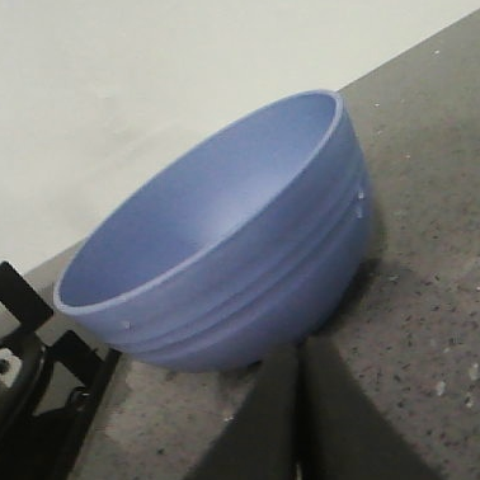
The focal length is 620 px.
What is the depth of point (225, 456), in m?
0.076
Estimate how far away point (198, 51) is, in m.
0.542
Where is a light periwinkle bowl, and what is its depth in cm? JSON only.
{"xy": [166, 234], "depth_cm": 33.0}
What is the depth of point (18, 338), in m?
0.421
